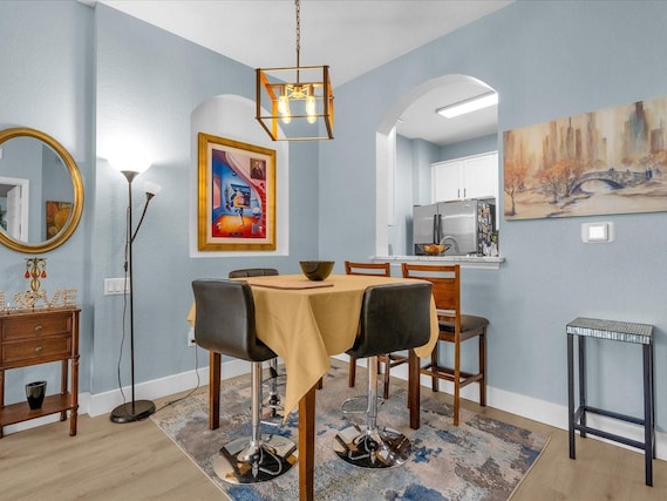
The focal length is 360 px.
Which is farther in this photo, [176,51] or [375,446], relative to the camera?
[176,51]

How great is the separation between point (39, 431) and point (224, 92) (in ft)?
9.51

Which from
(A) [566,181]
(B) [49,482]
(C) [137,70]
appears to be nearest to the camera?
(B) [49,482]

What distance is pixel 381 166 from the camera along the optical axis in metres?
3.60

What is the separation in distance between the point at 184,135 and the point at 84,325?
5.38 ft

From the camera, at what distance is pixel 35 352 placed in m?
2.13

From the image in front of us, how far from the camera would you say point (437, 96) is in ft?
13.7

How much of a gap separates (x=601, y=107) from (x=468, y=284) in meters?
1.41

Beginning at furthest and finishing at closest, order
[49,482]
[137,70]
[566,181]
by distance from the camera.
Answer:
[137,70]
[566,181]
[49,482]

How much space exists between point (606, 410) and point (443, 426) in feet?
3.11

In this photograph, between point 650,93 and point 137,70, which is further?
point 137,70

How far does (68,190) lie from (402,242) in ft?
14.6

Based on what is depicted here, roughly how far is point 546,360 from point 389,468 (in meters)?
1.31

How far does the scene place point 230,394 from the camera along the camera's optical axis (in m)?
2.83

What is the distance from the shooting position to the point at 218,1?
2587 mm

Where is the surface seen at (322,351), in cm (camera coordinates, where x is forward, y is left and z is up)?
(149, 4, -41)

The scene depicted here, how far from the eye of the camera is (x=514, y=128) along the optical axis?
2.53 meters

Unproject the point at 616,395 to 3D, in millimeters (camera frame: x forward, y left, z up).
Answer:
(2110, -1653, -850)

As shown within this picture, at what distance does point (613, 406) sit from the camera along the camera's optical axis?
2.11 m

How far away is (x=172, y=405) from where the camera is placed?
8.76 feet

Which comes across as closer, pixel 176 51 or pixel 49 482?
pixel 49 482

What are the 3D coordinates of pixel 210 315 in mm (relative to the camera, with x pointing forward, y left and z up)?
(1704, 577, -303)

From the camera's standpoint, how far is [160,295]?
2.89 metres
